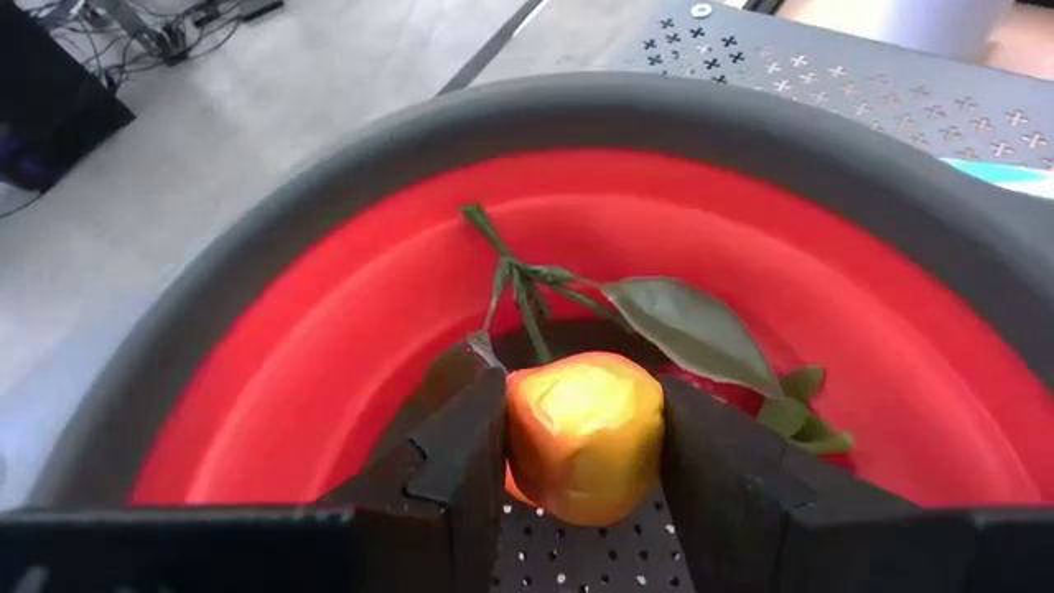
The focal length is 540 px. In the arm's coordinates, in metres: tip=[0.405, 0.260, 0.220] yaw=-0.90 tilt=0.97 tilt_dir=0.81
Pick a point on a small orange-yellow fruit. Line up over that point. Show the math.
Small orange-yellow fruit: pixel (587, 437)
Spot straight below the gripper: (580, 394)
Offset right in the picture ~ 0.003 m
Offset up in the picture ~ -0.016 m
Picture right, in the arm's axes = (cos(yaw), sin(yaw)) = (cos(-0.90), sin(-0.90)) = (0.622, -0.783)
Picture up, in the arm's axes = (-sin(yaw), cos(yaw)) = (0.783, 0.622)
Move = offset right * picture right + offset up * picture up = 0.003 * (0.622, -0.783) + (-0.016) * (0.783, 0.622) = (-0.011, -0.012) m
Goal = tip + move = (0.405, 0.260) + (-0.011, -0.012) = (0.394, 0.248) m
Distance to move = sqrt((-0.011)**2 + (-0.012)**2) = 0.016 m
Lined up before moving (within 0.02 m)? 0.016 < 0.02, so yes
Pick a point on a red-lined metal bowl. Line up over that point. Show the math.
Red-lined metal bowl: pixel (493, 122)
Spot straight below the gripper: (580, 394)
Offset right in the picture ~ -0.016 m
Offset up in the picture ~ 0.062 m
Picture right, in the arm's axes = (cos(yaw), sin(yaw)) = (cos(-0.90), sin(-0.90)) = (0.622, -0.783)
Picture up, in the arm's axes = (-sin(yaw), cos(yaw)) = (0.783, 0.622)
Move = offset right * picture right + offset up * picture up = -0.016 * (0.622, -0.783) + 0.062 * (0.783, 0.622) = (0.039, 0.051) m
Goal = tip + move = (0.405, 0.260) + (0.039, 0.051) = (0.444, 0.311) m
Distance to move = sqrt(0.039**2 + 0.051**2) = 0.064 m
Lined up before moving (within 0.02 m)? 0.064 >= 0.02, so no
